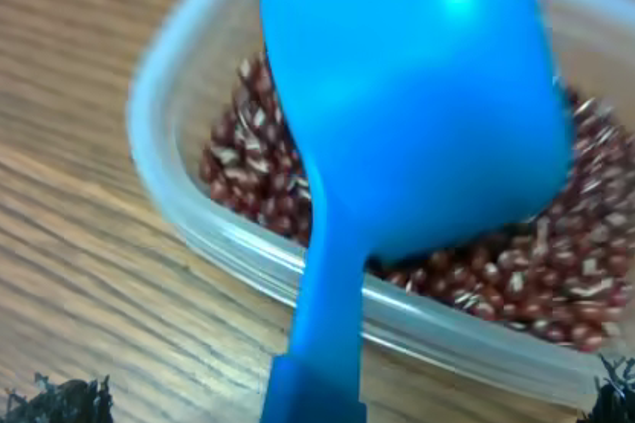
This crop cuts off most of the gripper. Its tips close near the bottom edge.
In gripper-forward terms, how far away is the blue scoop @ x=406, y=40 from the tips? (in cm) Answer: 3
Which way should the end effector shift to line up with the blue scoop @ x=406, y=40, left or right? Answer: right
